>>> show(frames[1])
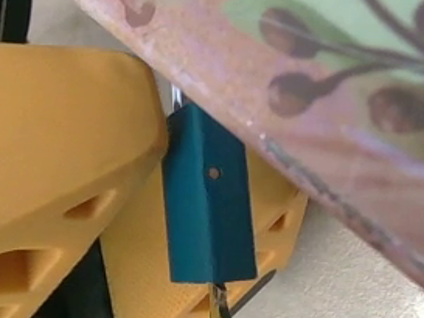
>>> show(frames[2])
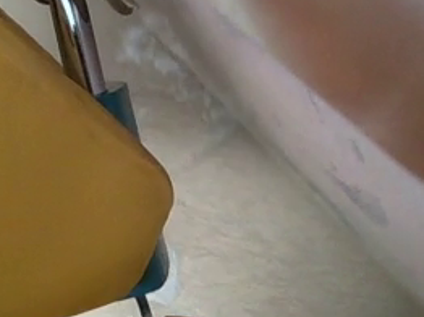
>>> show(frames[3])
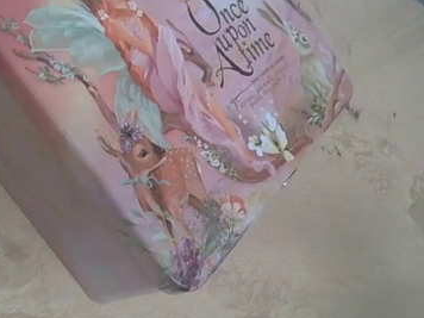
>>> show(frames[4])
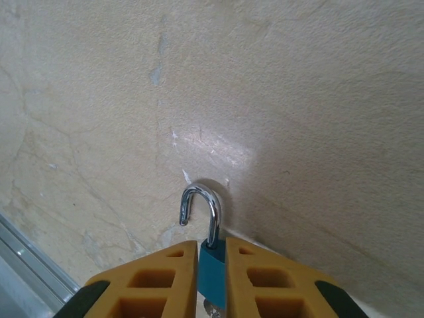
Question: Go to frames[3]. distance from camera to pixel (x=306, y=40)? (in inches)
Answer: 14.1

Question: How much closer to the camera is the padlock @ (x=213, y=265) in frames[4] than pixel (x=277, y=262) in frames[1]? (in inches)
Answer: 1.3

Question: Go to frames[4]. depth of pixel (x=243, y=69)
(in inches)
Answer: 3.3

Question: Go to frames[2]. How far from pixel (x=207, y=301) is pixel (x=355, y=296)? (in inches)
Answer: 1.2

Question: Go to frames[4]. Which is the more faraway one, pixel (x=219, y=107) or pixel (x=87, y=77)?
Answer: pixel (x=87, y=77)

